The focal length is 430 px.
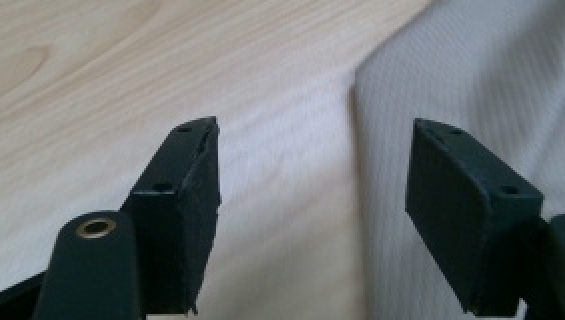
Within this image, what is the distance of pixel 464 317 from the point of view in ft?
0.454

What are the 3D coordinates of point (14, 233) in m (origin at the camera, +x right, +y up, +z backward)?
(-0.086, -0.023, -0.138)

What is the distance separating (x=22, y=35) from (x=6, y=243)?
0.283 ft

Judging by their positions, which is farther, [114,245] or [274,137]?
[274,137]

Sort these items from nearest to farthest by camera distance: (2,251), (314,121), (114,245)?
(114,245) < (2,251) < (314,121)

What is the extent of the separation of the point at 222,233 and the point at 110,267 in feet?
0.280

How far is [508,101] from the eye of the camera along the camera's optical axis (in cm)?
17.6

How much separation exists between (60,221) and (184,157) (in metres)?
0.083

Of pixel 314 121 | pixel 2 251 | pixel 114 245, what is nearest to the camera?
pixel 114 245

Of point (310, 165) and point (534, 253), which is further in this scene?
point (310, 165)

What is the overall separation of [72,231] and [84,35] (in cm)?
13.3

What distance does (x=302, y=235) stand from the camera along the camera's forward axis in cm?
14.6

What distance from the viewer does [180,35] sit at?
177 millimetres

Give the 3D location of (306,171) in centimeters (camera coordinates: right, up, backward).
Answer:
(0.8, -0.4, -15.6)

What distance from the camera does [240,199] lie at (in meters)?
0.149

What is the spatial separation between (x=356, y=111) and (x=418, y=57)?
0.133 ft

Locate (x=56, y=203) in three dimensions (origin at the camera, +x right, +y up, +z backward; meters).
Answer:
(-0.075, -0.014, -0.143)

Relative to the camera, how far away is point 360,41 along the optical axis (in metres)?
0.183

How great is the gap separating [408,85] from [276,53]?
0.055 metres

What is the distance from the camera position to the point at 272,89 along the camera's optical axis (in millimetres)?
169

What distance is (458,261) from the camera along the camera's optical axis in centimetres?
8.0

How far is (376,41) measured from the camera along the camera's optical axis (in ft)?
0.604
